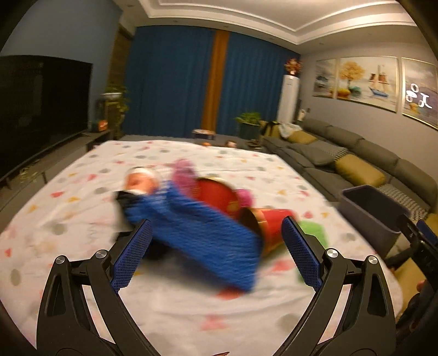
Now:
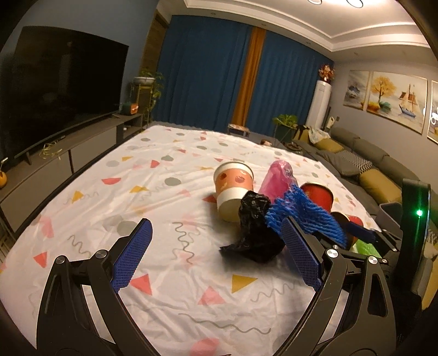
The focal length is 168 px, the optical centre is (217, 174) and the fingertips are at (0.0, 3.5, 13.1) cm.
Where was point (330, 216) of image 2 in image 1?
[217, 211]
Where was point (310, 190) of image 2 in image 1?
[203, 186]
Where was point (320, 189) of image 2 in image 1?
[214, 185]
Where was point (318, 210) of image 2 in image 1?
[193, 205]
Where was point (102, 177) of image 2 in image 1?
[51, 192]
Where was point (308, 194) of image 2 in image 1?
[199, 190]
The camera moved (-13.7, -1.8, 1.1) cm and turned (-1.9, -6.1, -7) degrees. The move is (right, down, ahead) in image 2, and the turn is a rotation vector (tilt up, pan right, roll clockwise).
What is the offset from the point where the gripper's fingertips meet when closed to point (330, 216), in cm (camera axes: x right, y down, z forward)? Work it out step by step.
Same point in image 1: (217, 211)
Lens distortion: too large to triangulate
Estimated depth ~ 17.5 cm
Right of the camera ~ 14.5 cm
Down from the camera ~ 5.4 cm
Offset = (right, down, depth) - fingertips = (14.5, 5.4, 17.5) - (0.0, 3.5, 13.1) = (14.5, 1.9, 4.4) cm
Between the fingers? no
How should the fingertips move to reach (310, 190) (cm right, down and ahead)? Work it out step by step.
Same point in image 1: (203, 186)
Lens distortion: too large to triangulate
Estimated depth ~ 23.1 cm
Right of the camera ~ 14.4 cm
Down from the camera ~ 2.5 cm
Offset = (right, down, depth) - fingertips = (14.4, 2.5, 23.1) - (0.0, 3.5, 13.1) = (14.4, -1.0, 10.0) cm
Between the fingers? no
